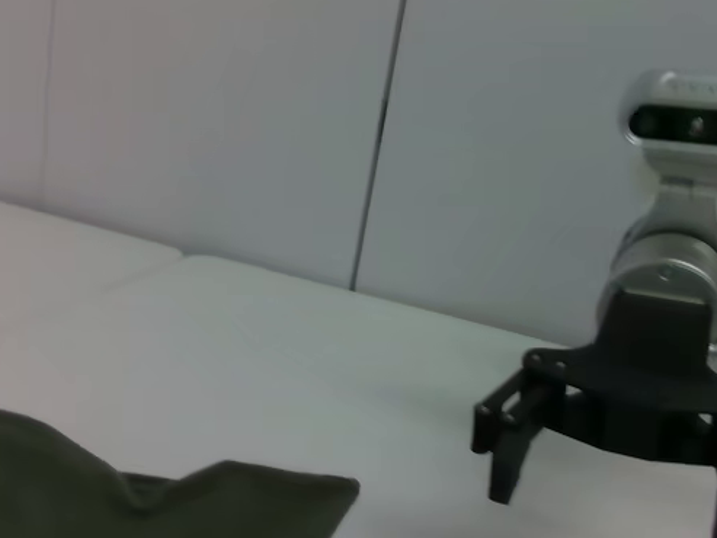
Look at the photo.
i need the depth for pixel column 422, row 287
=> 0.902 metres
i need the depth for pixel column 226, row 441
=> 0.553 metres
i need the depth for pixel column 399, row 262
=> 0.901 metres
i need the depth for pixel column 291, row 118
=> 0.898 metres
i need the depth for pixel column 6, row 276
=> 0.775 metres
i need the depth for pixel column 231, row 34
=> 0.895 metres
